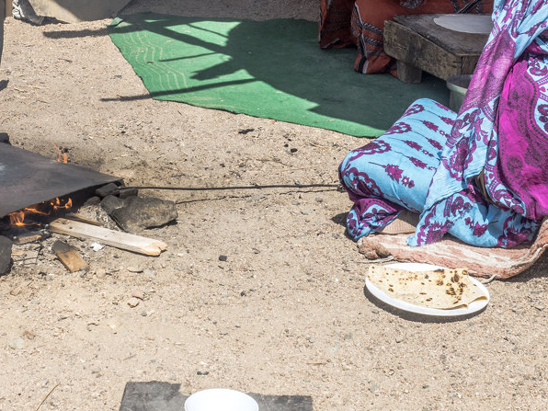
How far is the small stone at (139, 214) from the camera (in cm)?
381.6
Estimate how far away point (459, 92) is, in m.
4.24
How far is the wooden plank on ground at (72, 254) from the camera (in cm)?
349.2
